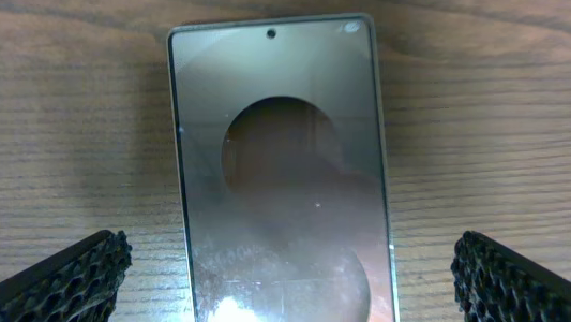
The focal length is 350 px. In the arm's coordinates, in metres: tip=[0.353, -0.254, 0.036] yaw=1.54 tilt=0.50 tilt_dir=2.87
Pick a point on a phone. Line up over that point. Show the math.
Phone: at (280, 150)
Where the gripper would land: (275, 221)
Offset right in the image ≈ 0.001 m
Offset up in the image ≈ 0.026 m
Image right, in the arm's axes = (cos(yaw), sin(yaw)) = (cos(1.54), sin(1.54)) = (0.031, 1.000)
Image up, in the arm's axes = (-sin(yaw), cos(yaw)) = (-1.000, 0.031)
Move = offset right * image right + offset up * image up = 0.001 * (0.031, 1.000) + 0.026 * (-1.000, 0.031) = (-0.026, 0.002) m
New position = tip + move = (0.353, -0.254) + (-0.026, 0.002) = (0.327, -0.252) m
Distance to move = sqrt((-0.026)^2 + 0.002^2) = 0.026 m
Already lined up (within 0.02 m)? 0.026 >= 0.02, so no
